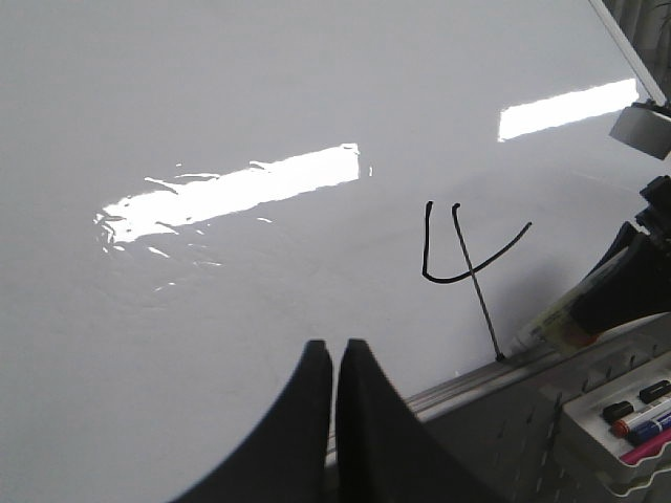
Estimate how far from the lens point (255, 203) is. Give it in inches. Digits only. 15.1
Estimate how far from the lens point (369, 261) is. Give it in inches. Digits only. 15.6
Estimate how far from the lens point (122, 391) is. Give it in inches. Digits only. 12.3
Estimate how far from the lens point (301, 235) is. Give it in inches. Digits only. 15.2
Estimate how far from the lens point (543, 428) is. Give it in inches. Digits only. 21.7
